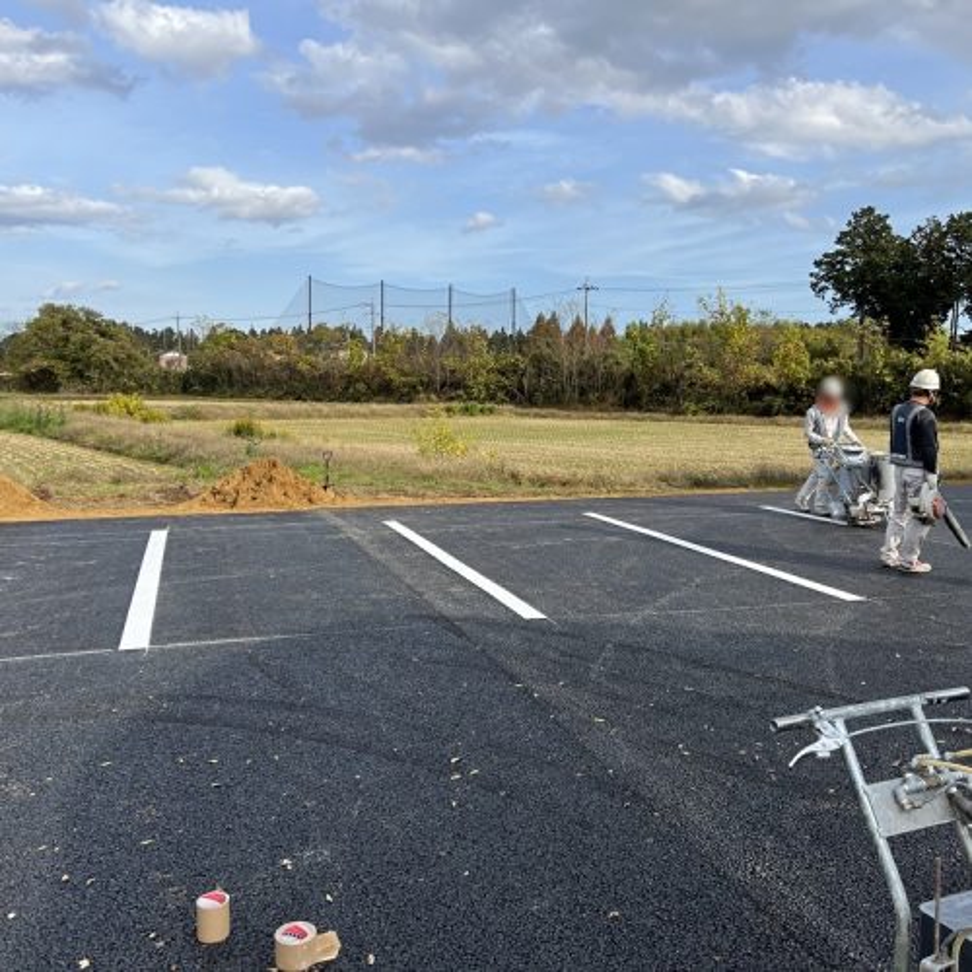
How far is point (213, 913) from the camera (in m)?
2.877
